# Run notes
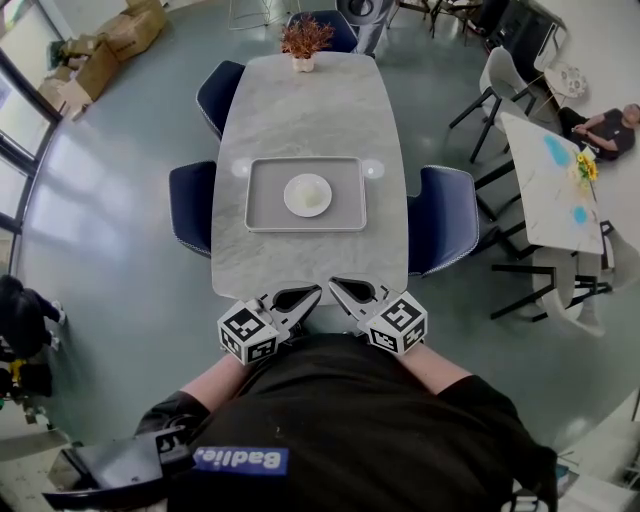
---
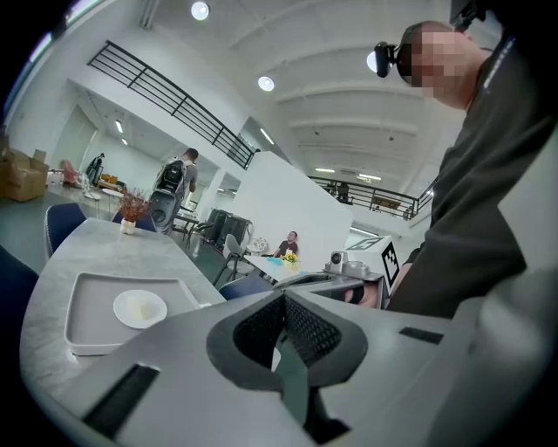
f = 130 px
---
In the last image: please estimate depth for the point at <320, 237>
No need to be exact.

279cm

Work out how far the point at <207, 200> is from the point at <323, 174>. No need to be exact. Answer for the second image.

620cm

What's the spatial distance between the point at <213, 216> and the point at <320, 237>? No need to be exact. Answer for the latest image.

292cm

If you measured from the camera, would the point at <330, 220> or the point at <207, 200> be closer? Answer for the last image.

the point at <330, 220>

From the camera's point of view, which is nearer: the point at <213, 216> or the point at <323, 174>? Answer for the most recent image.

the point at <213, 216>

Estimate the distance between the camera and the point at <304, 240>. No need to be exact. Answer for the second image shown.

291cm

